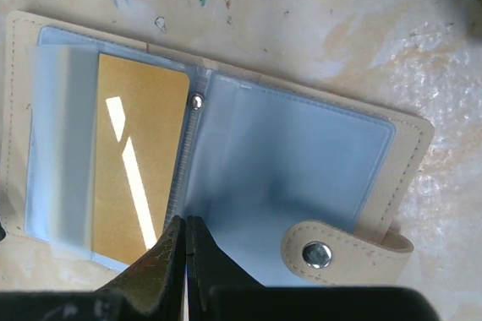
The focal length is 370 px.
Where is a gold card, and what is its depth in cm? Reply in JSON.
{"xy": [141, 94], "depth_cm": 13.7}
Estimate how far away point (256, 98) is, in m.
0.13
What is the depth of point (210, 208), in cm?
14.7
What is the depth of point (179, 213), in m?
0.15
